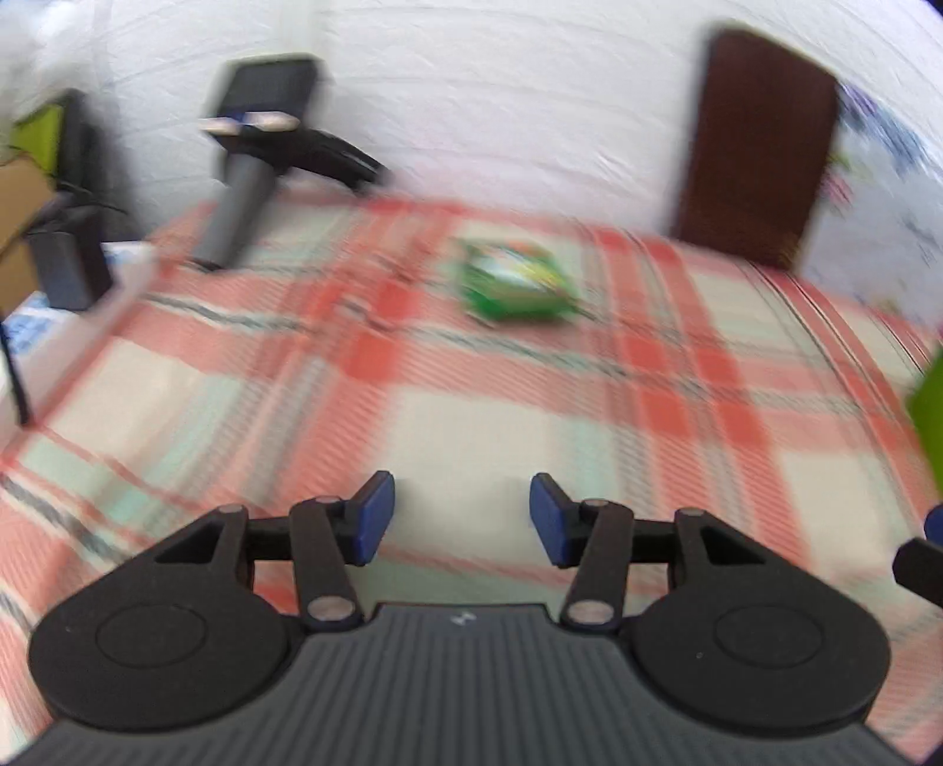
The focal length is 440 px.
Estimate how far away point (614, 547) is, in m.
0.08
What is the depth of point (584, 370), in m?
0.22
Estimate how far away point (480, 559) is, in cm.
14.0
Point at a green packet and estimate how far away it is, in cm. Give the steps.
Pixel: (505, 280)
Edge pixels: (459, 280), (567, 278)
Size in pixels = sqrt((567 - 459)**2 + (280 - 278)**2) = 108 px
True size ~ 6.3 cm
Depth = focal length * true size / size in pixels = 440 * 6.3 / 108 = 25.7 cm
